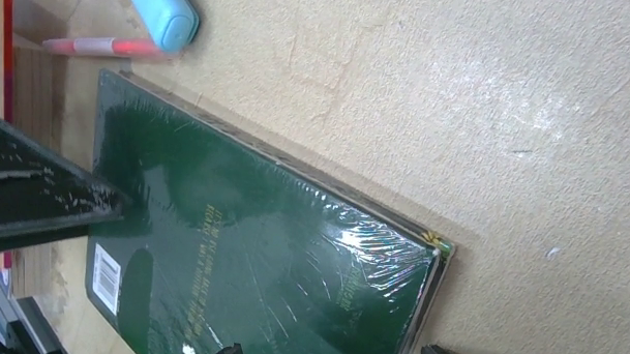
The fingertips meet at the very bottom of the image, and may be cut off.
what depth is the book seen at (252, 257) at
Measure in m. Use a full sentence.
Answer: In camera coordinates, the book seen at (252, 257) has a depth of 0.188 metres.
from the fingertips, is the pink pen under 0.1 metres away
Answer: No
Relative to my gripper, is the blue marker on the left or the right? Use a full sentence.
Answer: Measured against the claw, the blue marker lies left.
How far ahead along the tool axis is the blue marker from the TCP in m? Use a full sentence.
Answer: To be level with the blue marker, the gripper must still advance 0.125 metres.
sideways offset the book seen at (252, 257) vs gripper
Measure in m. Use a full sentence.
Answer: Relative to the jaws, the side-to-side position of the book seen at (252, 257) is 0.033 metres to the left.
